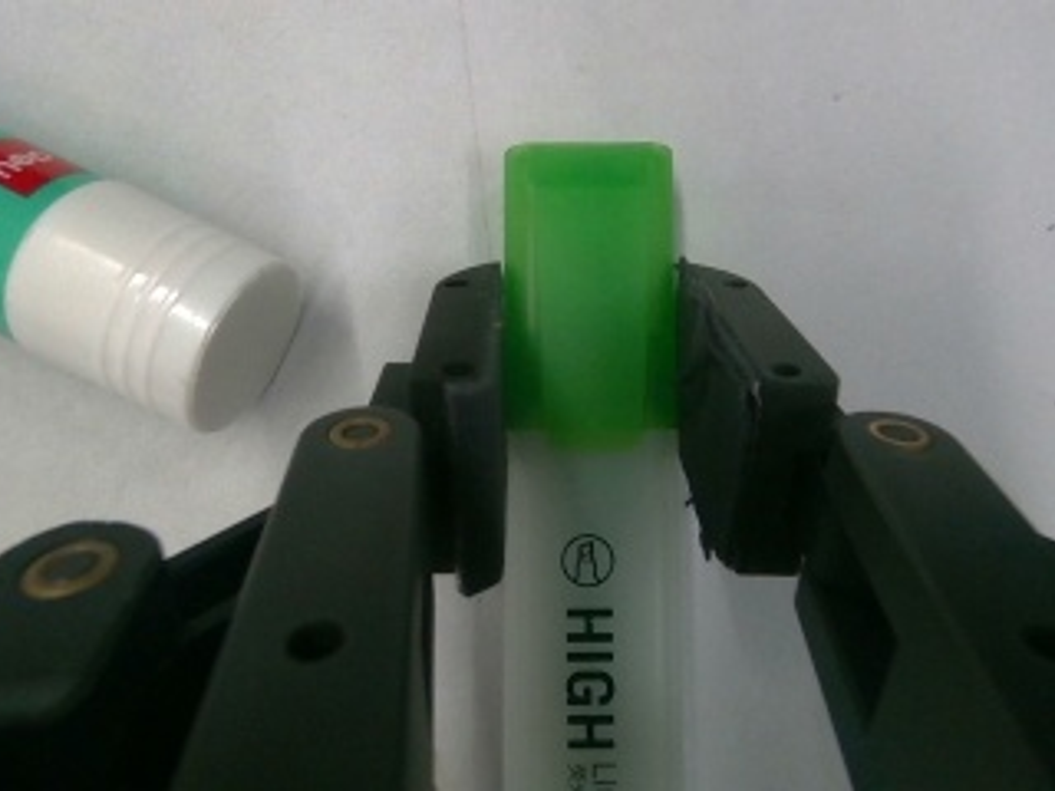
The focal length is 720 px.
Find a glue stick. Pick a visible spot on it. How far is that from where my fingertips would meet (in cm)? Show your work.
Where the fingertips would meet: at (572, 364), depth ≈ 10.8 cm
Glue stick: at (120, 288), depth ≈ 8.5 cm
Forward = object depth − fingertip depth = 8.5 − 10.8 = -2.3 cm
Right of the fingertips ≈ -5.5 cm
Down from the fingertips ≈ -0.8 cm
Total distance = √(forward² + right² + down²) = √((-2.3)² + (-5.5)² + (-0.8)²) = 6.0 cm
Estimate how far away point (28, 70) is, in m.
0.109
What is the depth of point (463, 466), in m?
0.079
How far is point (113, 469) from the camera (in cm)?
10.9
